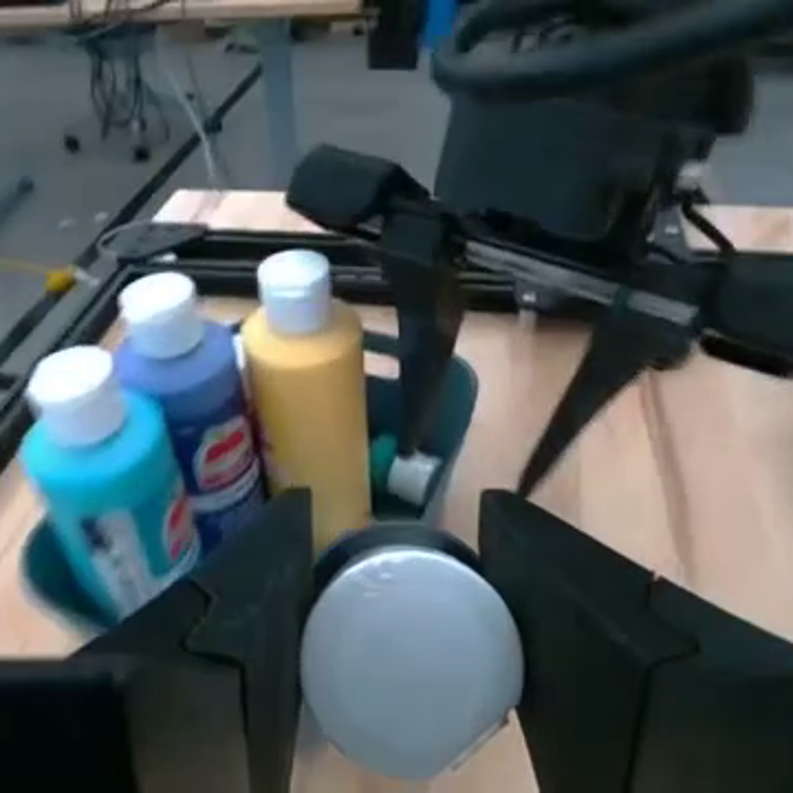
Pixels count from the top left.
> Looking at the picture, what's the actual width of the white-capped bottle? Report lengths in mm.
26 millimetres
